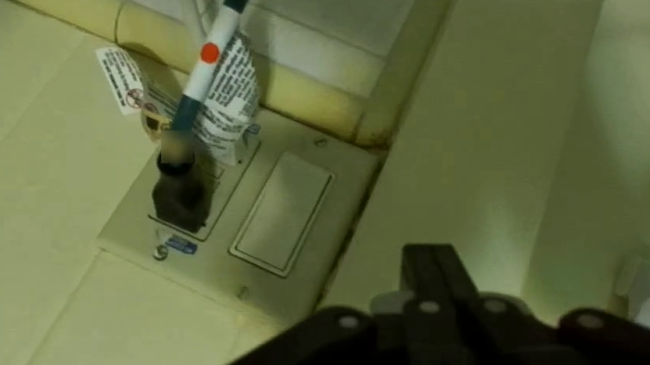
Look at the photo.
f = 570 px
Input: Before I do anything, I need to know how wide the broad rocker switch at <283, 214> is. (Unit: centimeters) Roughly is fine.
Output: 3 centimeters
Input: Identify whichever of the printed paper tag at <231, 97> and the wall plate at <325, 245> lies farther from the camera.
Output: the wall plate
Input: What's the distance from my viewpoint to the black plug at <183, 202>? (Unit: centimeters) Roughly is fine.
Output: 27 centimeters
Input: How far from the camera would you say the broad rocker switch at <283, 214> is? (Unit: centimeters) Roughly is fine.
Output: 30 centimeters
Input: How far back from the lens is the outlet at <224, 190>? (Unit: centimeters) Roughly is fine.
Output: 30 centimeters
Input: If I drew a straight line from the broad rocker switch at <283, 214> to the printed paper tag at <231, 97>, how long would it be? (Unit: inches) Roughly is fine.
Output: 3 inches
